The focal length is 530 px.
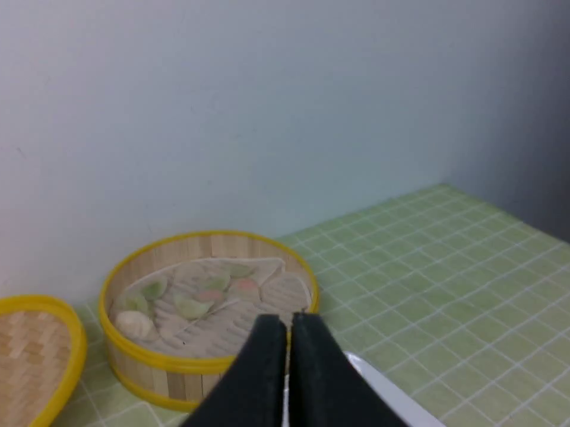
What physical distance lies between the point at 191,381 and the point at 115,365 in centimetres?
10.7

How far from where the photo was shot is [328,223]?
91.3 centimetres

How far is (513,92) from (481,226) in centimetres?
33.0

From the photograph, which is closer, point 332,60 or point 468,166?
point 332,60

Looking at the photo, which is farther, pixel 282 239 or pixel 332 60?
pixel 282 239

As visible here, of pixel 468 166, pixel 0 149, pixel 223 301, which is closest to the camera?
pixel 0 149

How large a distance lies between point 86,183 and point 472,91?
0.709m

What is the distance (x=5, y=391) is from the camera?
54.1 centimetres

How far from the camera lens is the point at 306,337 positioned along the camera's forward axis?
4.00 inches

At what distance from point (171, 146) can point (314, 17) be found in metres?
0.261

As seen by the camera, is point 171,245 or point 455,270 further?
point 455,270

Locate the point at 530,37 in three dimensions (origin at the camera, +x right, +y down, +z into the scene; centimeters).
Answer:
(46.6, -33.5, 103.4)

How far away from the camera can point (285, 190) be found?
83.5 centimetres

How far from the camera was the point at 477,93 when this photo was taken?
1.012 meters

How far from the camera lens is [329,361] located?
9.2cm

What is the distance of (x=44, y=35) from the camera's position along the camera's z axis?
54.7 cm

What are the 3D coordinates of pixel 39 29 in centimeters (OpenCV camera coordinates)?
(-24.7, -18.6, 54.2)

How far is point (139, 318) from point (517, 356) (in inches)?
17.73

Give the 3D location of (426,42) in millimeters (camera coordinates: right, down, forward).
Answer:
(228, -276, 875)

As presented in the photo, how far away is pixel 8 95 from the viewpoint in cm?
55.1

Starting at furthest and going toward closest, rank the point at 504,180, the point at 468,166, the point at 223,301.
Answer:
the point at 504,180, the point at 468,166, the point at 223,301

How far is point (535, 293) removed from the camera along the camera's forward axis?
0.763 meters

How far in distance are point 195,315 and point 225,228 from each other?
0.622ft
